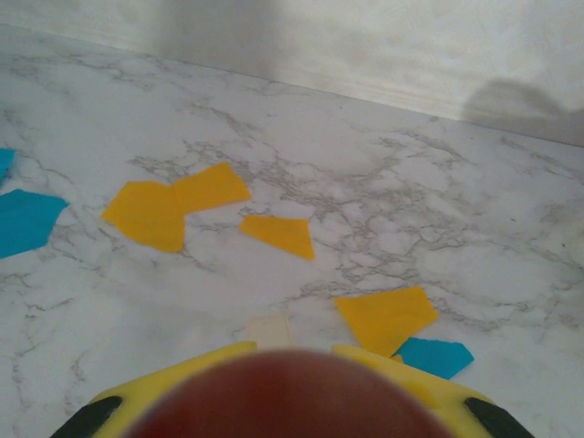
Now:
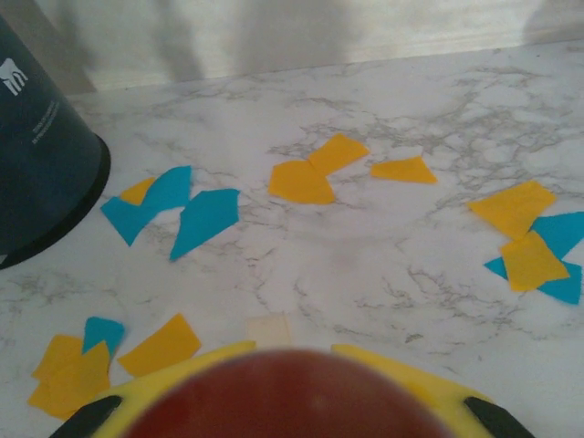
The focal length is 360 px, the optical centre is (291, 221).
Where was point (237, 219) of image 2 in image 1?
[45, 243]
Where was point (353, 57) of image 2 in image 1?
[280, 76]
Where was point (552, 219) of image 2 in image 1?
[425, 344]
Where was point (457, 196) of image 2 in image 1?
[330, 285]
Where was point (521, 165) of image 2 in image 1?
[414, 264]
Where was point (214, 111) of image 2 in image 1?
[89, 88]
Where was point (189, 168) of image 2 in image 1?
[13, 153]
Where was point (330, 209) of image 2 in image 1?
[171, 261]
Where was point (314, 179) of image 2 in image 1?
[169, 214]
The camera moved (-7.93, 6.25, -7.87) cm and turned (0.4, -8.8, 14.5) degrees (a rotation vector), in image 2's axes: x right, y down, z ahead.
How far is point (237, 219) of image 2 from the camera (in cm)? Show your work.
Match in image 1: (45, 243)
Lens distortion: small
With the camera's turn undone = (45, 243) rotated by (-0.4, 8.8, -14.5) degrees = (130, 293)
Disparity in x = 130 - 237 = -107 px
Pixels from centre = 130 - 291 = -161 px
Depth = (focal length * move right - pixels from centre * move ahead) / disparity = (360 * (-7.93) - (-161) * (-7.87)) / (-107) = (-2854.8 - 1267.07) / (-107) = -4121.87 / (-107) = 38.5 cm
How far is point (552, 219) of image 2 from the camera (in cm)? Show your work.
Match in image 1: (425, 344)
Lens distortion: small
With the camera's turn undone = (425, 344) rotated by (-0.4, 8.8, -14.5) degrees = (522, 309)
Disparity in y = 309 - 219 = 90 px
Pixels from centre = 309 - 221 = 88 px
Depth = (focal length * move down - pixels from centre * move ahead) / disparity = (360 * 6.25 - 88 * (-7.87)) / 90 = (2250 - (-692.56)) / 90 = 2942.56 / 90 = 32.7 cm
